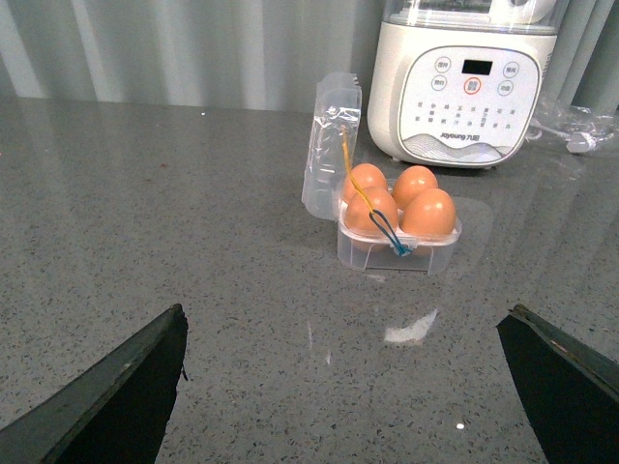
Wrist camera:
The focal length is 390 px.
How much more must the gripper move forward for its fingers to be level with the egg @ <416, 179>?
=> 24.1 cm
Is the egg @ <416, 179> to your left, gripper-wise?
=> No
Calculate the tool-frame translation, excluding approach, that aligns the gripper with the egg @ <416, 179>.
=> 8.6 cm right, 5.5 cm down
